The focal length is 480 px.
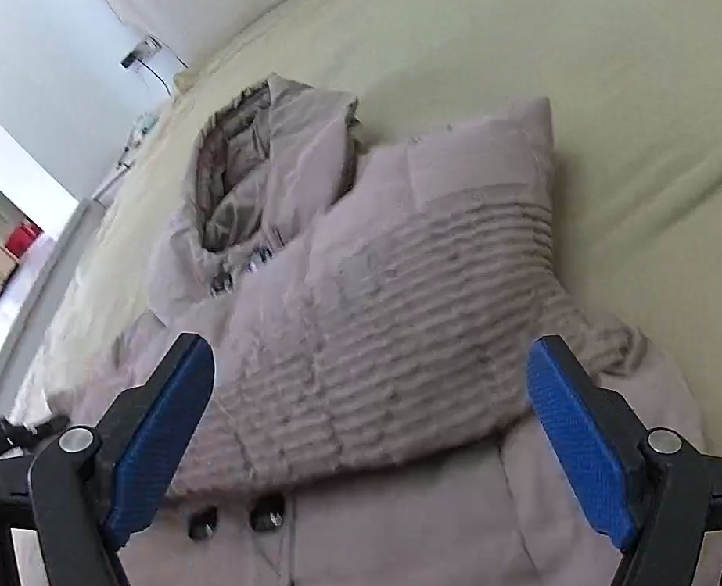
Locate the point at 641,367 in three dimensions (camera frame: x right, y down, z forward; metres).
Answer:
(0.102, 0.031, 0.155)

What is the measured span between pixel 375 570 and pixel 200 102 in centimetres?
114.5

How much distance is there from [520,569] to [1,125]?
6.709 feet

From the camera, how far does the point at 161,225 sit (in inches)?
25.84

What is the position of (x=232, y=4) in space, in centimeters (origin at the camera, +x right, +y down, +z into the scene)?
(-43.2, -93.0, 133.9)

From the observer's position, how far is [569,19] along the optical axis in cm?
34.2

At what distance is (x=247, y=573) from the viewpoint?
210 mm

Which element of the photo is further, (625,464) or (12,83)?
(12,83)

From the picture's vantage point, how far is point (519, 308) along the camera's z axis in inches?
7.42

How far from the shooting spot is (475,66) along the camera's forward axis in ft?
1.280

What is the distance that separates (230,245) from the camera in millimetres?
402

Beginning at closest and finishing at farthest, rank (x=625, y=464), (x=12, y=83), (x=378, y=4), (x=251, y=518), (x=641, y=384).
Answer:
(x=625, y=464)
(x=641, y=384)
(x=251, y=518)
(x=378, y=4)
(x=12, y=83)

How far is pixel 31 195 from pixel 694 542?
219.4cm

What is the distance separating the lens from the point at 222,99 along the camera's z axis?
3.088 ft

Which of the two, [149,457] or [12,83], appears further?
[12,83]

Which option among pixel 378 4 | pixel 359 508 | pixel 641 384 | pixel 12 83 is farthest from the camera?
pixel 12 83

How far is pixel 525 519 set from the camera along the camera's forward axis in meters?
0.152

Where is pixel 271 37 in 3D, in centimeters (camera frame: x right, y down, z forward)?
(-22.8, -62.4, 106.3)

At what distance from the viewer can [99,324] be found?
582 mm

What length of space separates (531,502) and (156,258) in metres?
0.383

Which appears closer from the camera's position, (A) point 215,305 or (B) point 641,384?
(B) point 641,384

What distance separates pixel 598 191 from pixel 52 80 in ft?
6.963

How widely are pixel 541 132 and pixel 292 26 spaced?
96.5 cm
